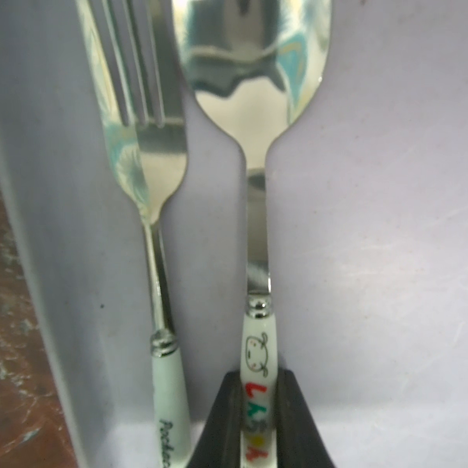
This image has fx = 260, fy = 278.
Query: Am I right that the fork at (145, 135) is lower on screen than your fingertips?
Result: no
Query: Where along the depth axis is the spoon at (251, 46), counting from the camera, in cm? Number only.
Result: 6.8
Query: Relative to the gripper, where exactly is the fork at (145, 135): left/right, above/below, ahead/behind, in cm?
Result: 3.2 left, 7.7 up, 1.6 forward
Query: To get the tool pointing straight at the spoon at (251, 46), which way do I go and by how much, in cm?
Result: 0.2 left, 9.8 up
